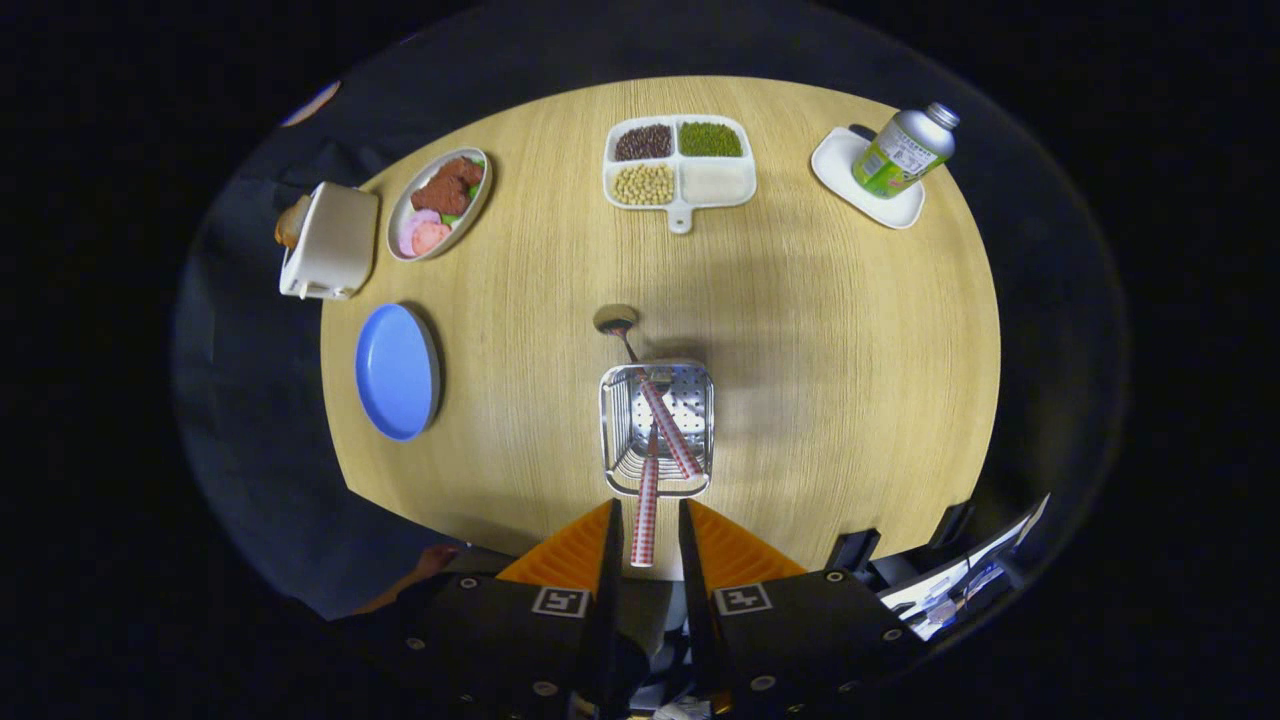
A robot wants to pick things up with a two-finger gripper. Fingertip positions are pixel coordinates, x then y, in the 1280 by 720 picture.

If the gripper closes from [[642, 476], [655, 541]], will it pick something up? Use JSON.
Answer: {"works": false, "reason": "slips"}

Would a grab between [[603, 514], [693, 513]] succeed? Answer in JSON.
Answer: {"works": true}

